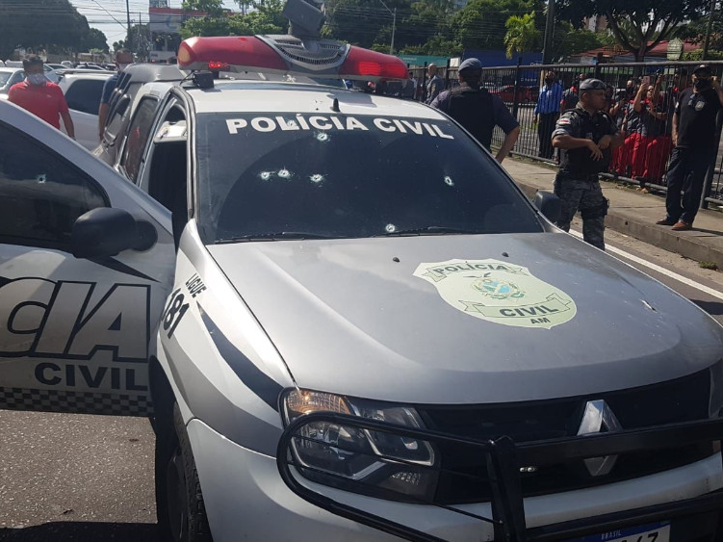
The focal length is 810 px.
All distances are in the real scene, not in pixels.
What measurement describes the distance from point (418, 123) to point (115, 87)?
612 centimetres

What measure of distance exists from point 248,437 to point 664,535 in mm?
1117

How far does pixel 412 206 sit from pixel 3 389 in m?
1.79

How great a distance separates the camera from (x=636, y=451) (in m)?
2.04

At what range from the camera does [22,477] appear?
351 centimetres

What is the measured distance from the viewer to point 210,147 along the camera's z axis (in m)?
3.34

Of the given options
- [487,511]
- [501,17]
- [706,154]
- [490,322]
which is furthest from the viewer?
[501,17]

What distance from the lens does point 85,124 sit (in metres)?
11.6

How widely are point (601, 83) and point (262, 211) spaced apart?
438 cm

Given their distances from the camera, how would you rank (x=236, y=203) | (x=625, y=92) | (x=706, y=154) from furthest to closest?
(x=625, y=92) → (x=706, y=154) → (x=236, y=203)

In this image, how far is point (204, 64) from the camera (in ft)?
19.9

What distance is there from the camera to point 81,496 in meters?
3.38

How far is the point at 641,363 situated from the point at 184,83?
2.90m

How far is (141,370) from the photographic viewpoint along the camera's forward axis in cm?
310

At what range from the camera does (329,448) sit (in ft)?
6.68

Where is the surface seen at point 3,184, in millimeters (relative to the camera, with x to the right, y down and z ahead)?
(-1442, -349, 3211)

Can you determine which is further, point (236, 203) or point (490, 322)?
point (236, 203)

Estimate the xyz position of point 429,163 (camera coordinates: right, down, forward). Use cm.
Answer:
(30, -48, 361)

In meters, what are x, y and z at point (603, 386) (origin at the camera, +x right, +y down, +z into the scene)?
(0.64, 0.31, 2.18)

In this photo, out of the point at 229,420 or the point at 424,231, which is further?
the point at 424,231

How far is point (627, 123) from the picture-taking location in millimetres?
13170

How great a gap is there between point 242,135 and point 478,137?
4.83 m
